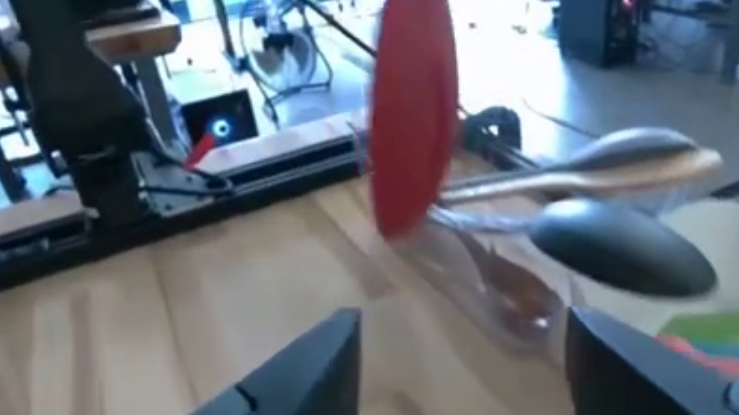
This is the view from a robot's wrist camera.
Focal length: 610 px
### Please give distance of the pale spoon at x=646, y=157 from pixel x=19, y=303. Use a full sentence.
From the pale spoon at x=646, y=157 to pixel x=19, y=303 it is 50.9cm.

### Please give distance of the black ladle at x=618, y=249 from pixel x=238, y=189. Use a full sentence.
From the black ladle at x=618, y=249 to pixel x=238, y=189 it is 43.8cm.

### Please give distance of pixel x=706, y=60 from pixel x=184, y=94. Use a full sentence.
From pixel x=706, y=60 to pixel x=184, y=94 it is 271.4cm.

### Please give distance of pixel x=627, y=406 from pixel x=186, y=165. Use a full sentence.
From pixel x=627, y=406 to pixel x=186, y=165 it is 62.6cm.

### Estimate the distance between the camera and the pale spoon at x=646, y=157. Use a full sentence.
The pale spoon at x=646, y=157 appears at a camera distance of 37.6cm.

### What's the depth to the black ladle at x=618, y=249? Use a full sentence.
The picture puts the black ladle at x=618, y=249 at a depth of 27.4cm.

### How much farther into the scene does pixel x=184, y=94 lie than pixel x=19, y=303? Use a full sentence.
The depth gap between pixel x=19, y=303 and the farther pixel x=184, y=94 is 168.5cm.

